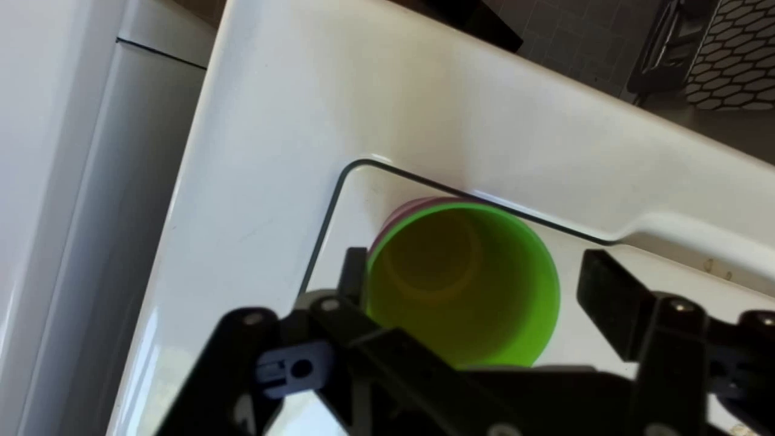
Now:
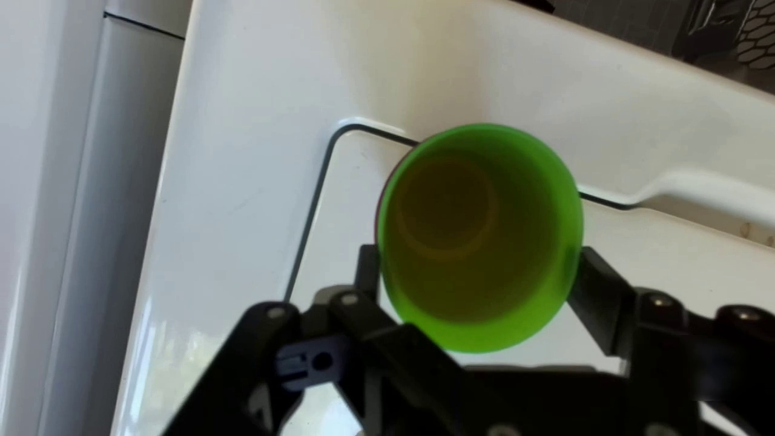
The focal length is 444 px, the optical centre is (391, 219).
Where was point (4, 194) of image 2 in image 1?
[3, 215]
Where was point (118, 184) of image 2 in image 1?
[112, 204]
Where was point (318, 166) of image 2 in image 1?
[329, 197]
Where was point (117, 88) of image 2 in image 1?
[122, 109]
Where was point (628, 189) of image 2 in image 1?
[611, 228]
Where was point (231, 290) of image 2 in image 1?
hidden
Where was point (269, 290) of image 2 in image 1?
hidden
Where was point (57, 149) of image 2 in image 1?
[61, 171]
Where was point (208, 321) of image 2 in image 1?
hidden
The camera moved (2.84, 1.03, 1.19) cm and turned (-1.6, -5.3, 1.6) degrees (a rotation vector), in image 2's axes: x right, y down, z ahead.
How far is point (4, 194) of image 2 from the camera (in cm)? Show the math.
Match in image 1: (3, 215)
Lens distortion: small
Corrected for the turn = (3, 215) rotated by (1.6, 5.3, -1.6) degrees = (70, 213)
Shift in x = 70 - 4 = 66 px
Pixels from centre = 70 - 391 = -321 px
Depth = (focal length * move right - pixels from centre * move ahead) / shift = (444 * 2.84 - (-321) * 1.19) / 66 = (1260.96 - (-381.99)) / 66 = 1642.95 / 66 = 24.9 cm
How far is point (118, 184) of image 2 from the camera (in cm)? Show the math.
Match in image 1: (112, 204)
Lens distortion: small
Corrected for the turn = (112, 204) rotated by (1.6, 5.3, -1.6) degrees = (166, 200)
Shift in x = 166 - 118 = 48 px
Pixels from centre = 166 - 391 = -225 px
Depth = (focal length * move right - pixels from centre * move ahead) / shift = (444 * 2.84 - (-225) * 1.19) / 48 = (1260.96 - (-267.75)) / 48 = 1528.71 / 48 = 31.8 cm
